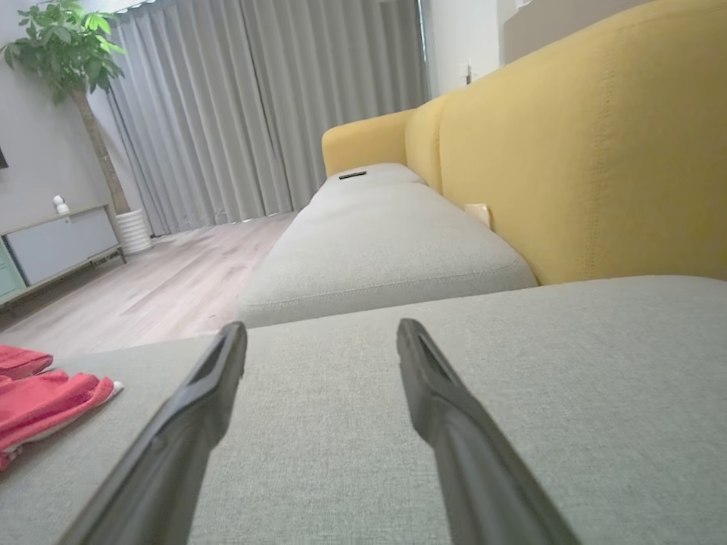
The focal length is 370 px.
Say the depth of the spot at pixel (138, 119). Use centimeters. about 354.1 centimeters
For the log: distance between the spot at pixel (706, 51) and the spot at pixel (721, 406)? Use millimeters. about 463 millimeters
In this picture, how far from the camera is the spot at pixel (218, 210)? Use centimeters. about 385.3 centimeters
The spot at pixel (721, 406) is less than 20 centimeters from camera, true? no
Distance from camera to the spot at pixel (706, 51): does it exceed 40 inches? no
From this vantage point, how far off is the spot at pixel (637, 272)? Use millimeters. about 585 millimeters
